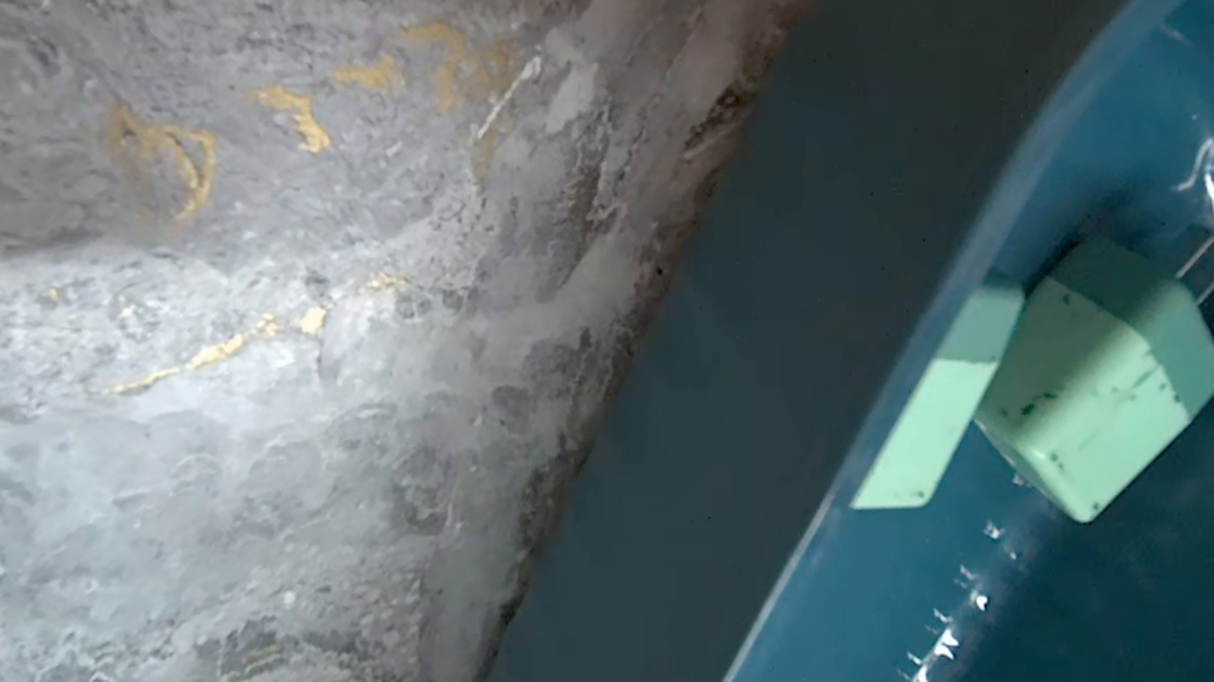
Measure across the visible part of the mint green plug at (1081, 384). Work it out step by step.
True size ≈ 4.7 cm
Edges: (1008, 458), (1180, 286)
Size in the image = sqrt((1180 - 1008)^2 + (458 - 286)^2) = 243 px
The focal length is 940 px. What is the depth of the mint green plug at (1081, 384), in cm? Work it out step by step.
Depth = focal length * true size / size in the image = 940 * 4.7 / 243 = 18.2 cm
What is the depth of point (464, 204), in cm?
14.7
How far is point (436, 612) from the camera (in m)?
0.179
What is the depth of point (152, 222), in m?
0.129
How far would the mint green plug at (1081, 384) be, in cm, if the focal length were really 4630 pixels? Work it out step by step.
Depth = focal length * true size / size in the image = 4630 * 4.7 / 243 = 89.6 cm
